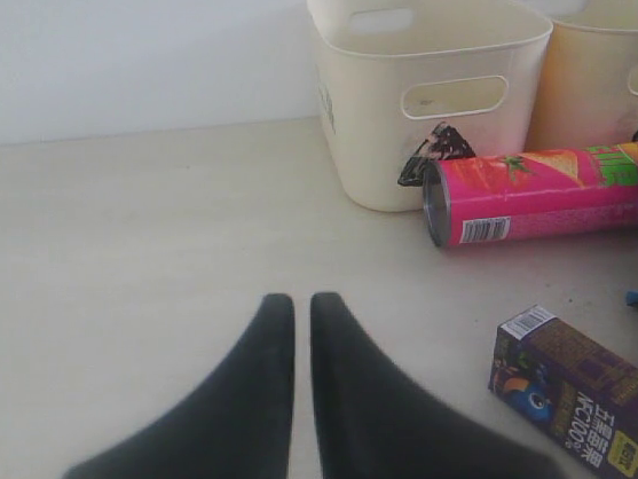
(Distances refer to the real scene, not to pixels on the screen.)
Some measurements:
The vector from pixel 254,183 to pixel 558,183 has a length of 28 cm.
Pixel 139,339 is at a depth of 39 cm.
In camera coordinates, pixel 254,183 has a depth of 56 cm.
